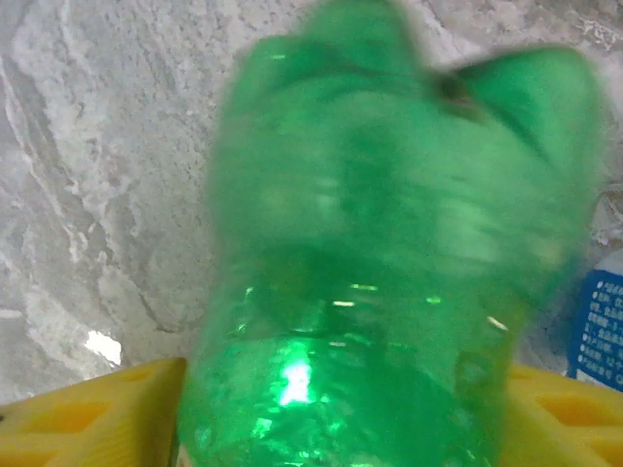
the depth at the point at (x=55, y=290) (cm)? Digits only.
9.6
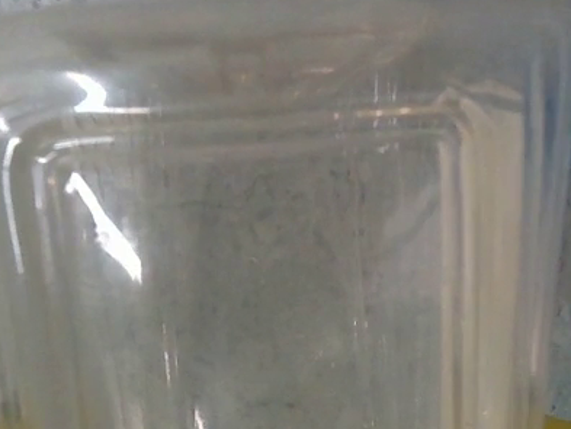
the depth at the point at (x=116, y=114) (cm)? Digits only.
10.0
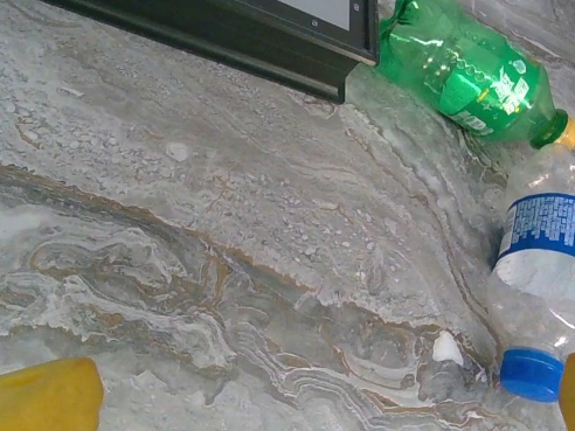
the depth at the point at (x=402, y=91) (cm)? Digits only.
31.2
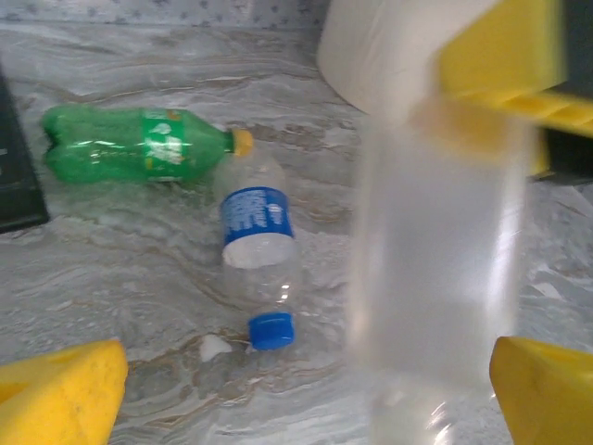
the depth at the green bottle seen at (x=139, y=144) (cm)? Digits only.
27.7
